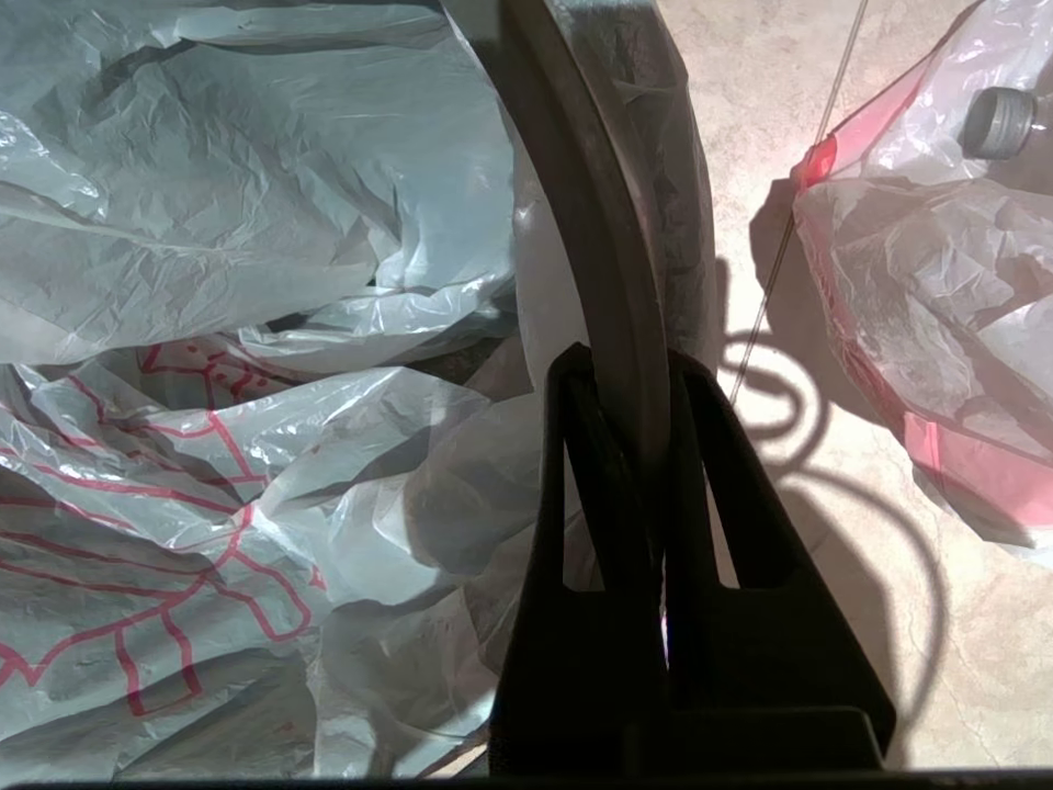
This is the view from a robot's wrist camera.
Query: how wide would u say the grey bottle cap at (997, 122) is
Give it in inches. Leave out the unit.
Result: 1
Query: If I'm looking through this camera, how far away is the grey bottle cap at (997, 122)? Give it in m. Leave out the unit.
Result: 0.29
